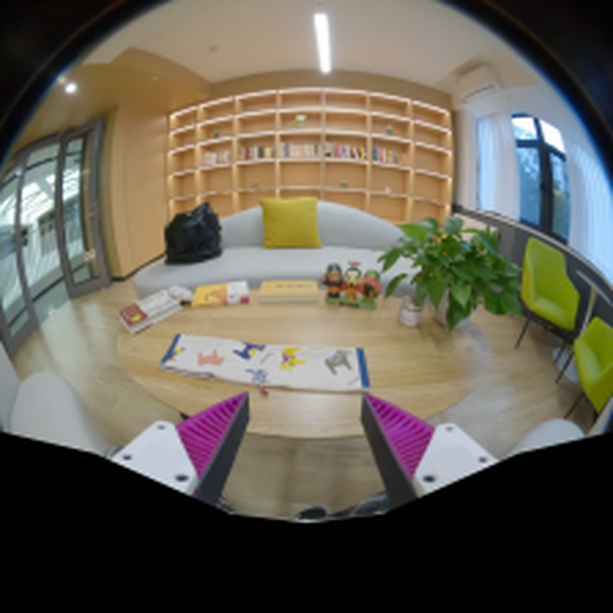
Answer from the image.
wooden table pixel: (307,406)
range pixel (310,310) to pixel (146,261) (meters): 2.8
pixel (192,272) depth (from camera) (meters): 1.2
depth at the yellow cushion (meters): 1.6
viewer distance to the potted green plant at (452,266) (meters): 0.5
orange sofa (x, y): Not in the image
